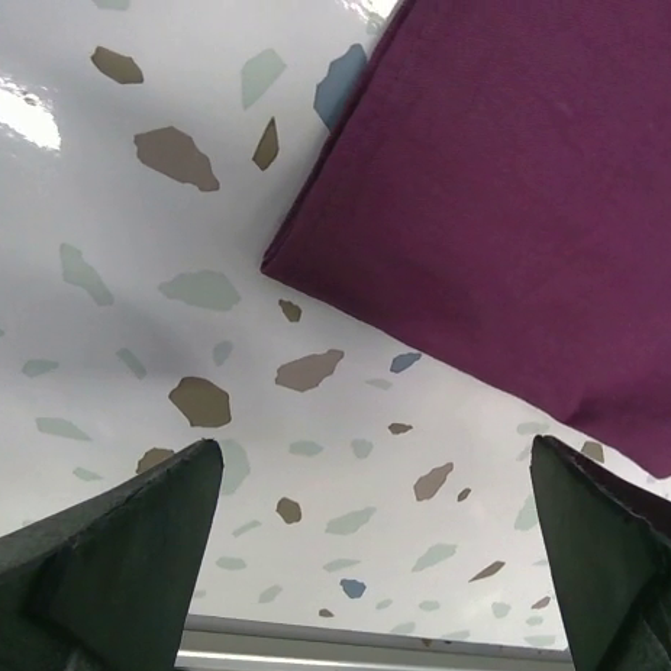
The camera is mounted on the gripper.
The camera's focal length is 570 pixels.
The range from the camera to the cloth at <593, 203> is 17.6 cm.
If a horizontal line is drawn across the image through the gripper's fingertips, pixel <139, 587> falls below it.
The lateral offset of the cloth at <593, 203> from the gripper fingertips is 6.7 cm right.
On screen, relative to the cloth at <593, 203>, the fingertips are lower.
